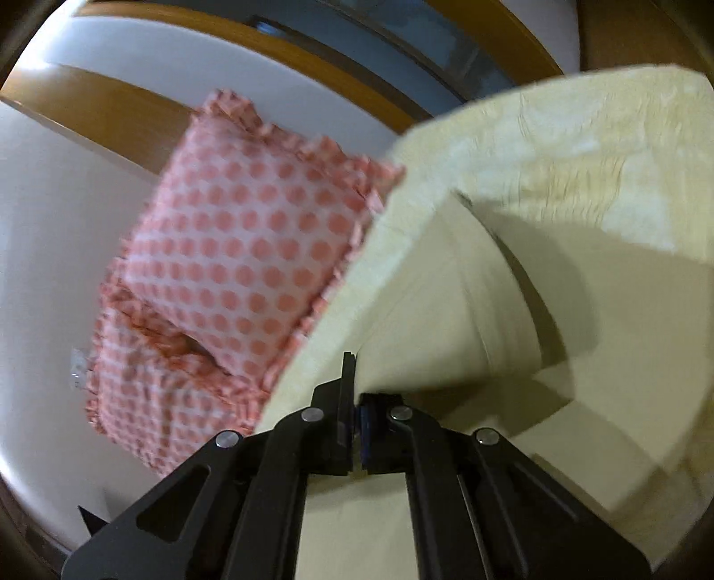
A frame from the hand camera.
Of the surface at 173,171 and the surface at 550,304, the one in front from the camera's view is the surface at 550,304.
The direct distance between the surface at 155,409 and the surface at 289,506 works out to 23.6 in.
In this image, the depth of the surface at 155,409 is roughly 16.7 in.
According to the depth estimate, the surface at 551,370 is 3.1 in from the camera.
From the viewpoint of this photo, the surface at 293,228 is 13.6 in away.
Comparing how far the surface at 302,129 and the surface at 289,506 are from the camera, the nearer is the surface at 289,506.
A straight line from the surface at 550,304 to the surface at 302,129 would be 24.0 in long.
